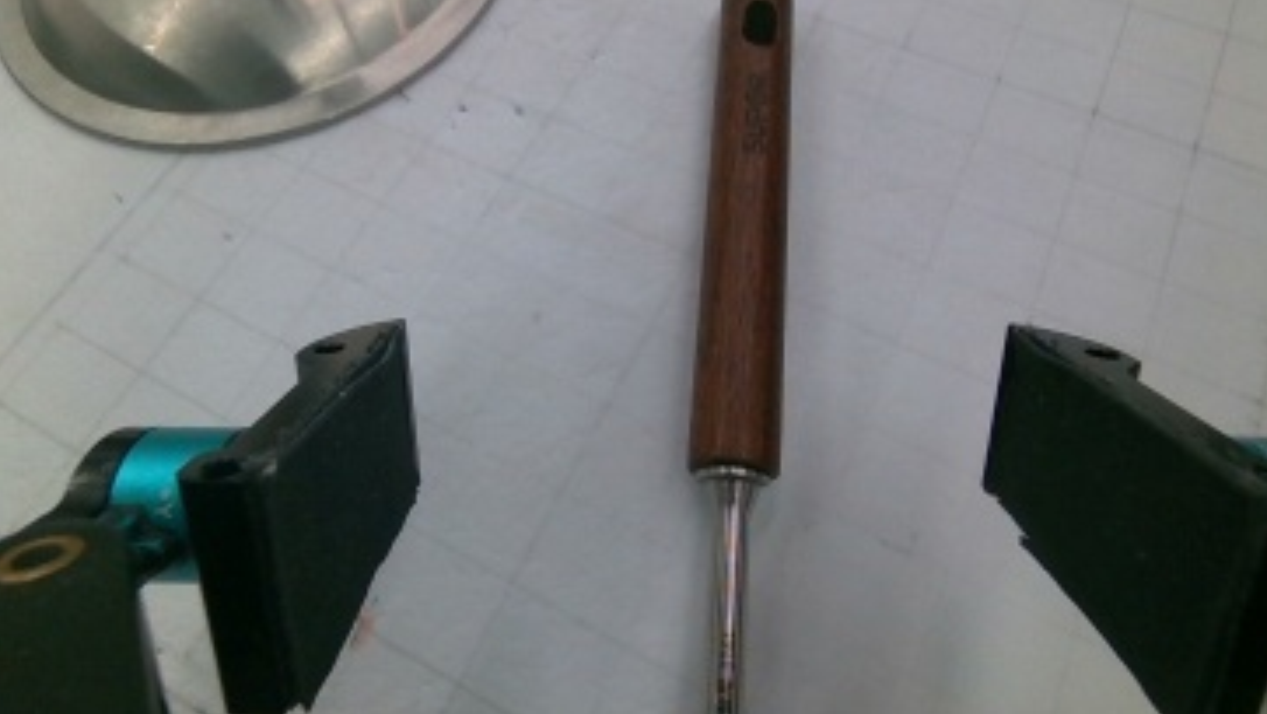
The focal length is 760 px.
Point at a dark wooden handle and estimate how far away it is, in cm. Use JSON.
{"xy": [743, 225], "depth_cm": 15.7}
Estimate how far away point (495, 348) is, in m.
0.162
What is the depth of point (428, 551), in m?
0.145
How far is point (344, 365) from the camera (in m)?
0.085
